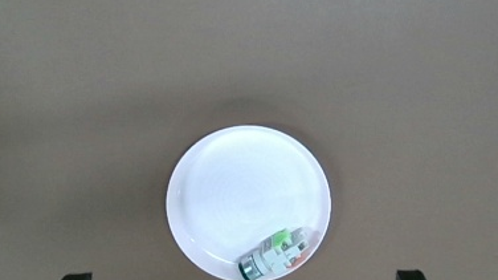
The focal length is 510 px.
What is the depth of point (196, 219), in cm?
58.8
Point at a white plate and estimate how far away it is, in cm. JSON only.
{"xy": [247, 182], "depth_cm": 58.4}
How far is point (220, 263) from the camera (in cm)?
59.1
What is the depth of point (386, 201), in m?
0.593
